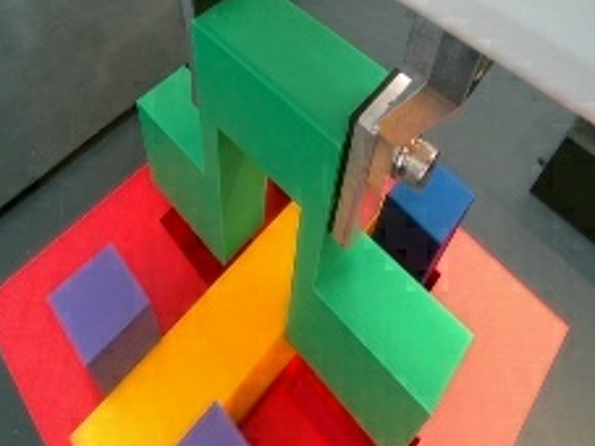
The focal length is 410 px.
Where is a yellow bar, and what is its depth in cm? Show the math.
Location: (229, 350)
Edges: (166, 337), (253, 404)
Apparent size = √((253 - 166)² + (404 - 337)²) = 110 px
True size ≈ 4.8 cm
Depth = focal length · true size / apparent size = 410 · 4.8 / 110 = 17.9 cm
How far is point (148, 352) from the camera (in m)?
0.182
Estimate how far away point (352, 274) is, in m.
0.161
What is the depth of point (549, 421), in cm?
25.2
